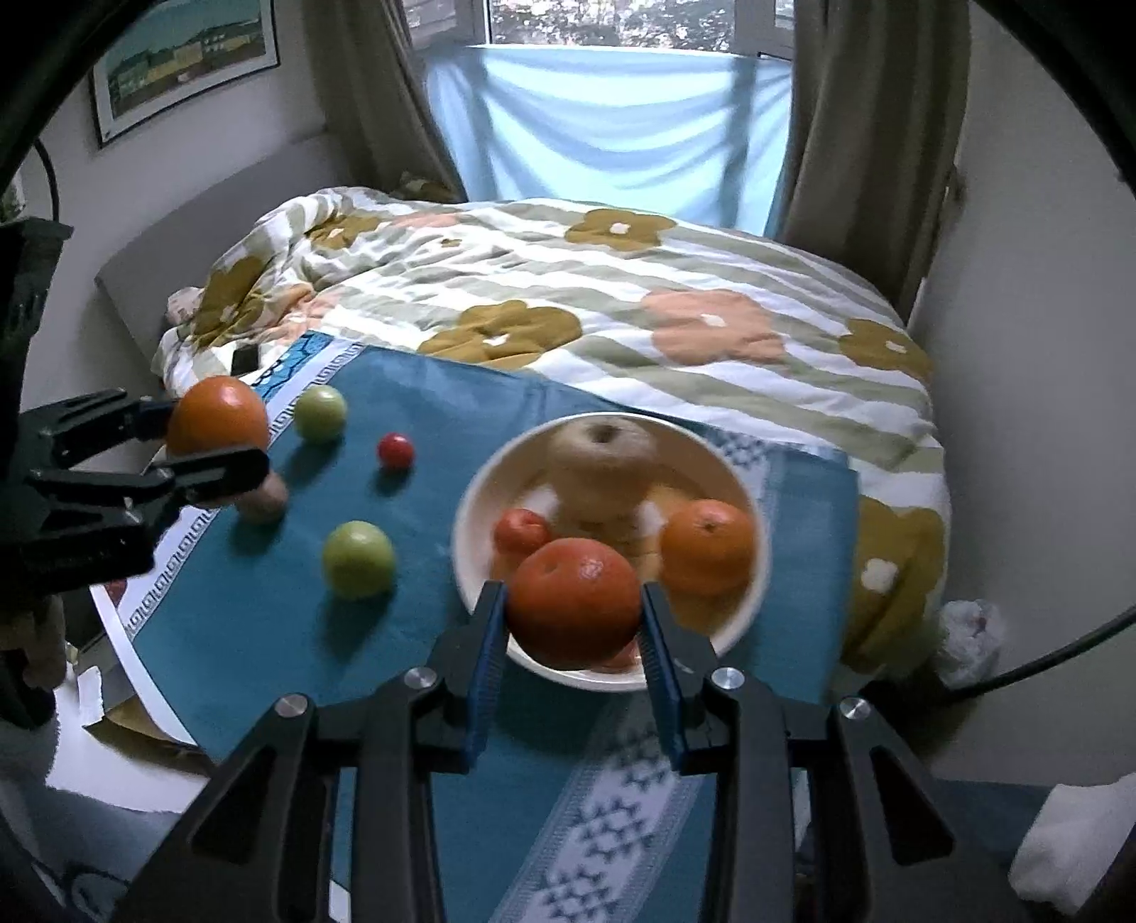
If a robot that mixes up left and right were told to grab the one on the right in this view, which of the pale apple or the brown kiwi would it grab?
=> the brown kiwi
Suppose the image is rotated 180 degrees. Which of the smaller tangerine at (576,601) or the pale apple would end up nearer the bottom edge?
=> the pale apple
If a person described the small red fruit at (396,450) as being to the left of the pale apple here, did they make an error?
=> no
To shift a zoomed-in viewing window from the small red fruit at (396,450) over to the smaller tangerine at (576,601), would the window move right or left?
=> right
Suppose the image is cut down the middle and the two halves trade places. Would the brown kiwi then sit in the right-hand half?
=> yes
